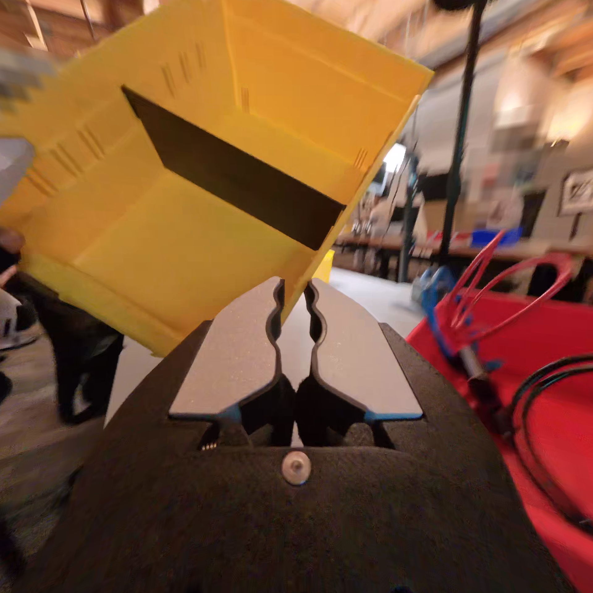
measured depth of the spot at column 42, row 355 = 191.4 cm.
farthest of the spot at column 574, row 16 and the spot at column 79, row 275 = The spot at column 574, row 16.
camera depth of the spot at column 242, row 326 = 9.2 cm.
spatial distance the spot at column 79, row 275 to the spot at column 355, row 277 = 85.5 cm.
